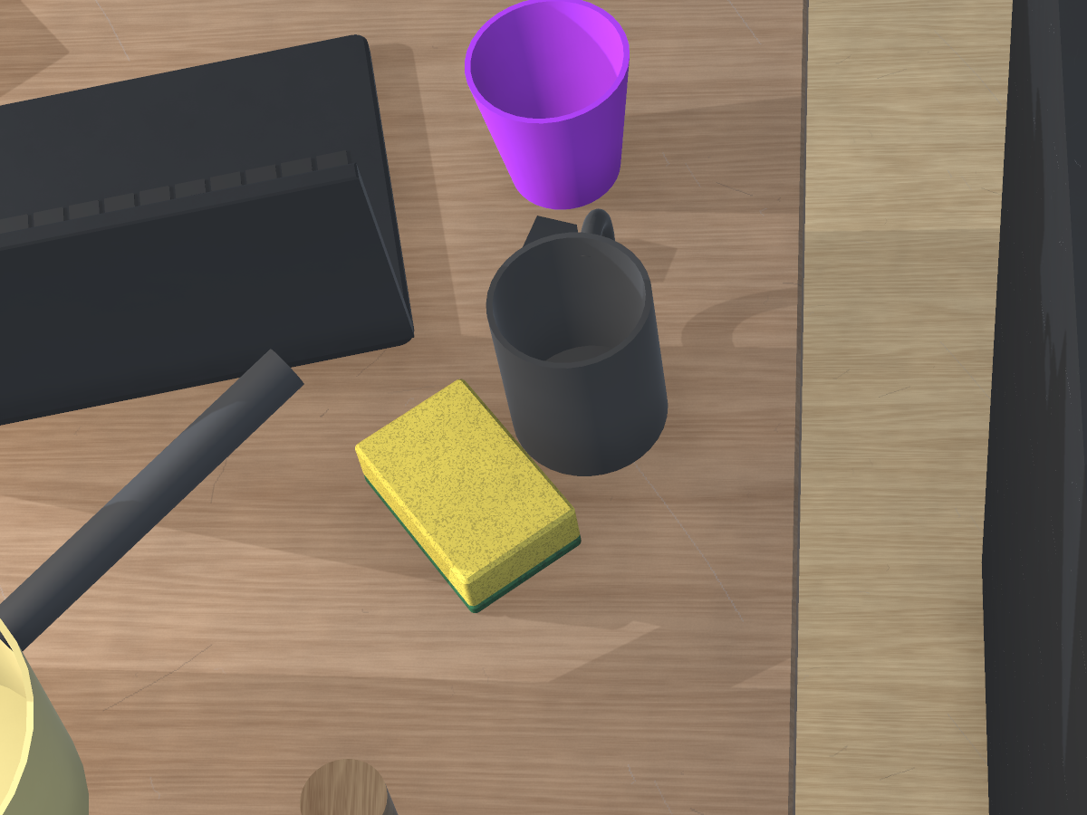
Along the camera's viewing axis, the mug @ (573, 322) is 1.2 m out.
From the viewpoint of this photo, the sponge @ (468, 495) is 1.2 m away.
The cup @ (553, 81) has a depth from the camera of 1.3 m.
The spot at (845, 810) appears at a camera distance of 2.0 m.
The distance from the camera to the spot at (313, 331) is 1.2 m.
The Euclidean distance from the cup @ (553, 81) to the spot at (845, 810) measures 0.9 m.
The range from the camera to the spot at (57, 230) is 1.1 m.
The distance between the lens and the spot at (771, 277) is 1.2 m.
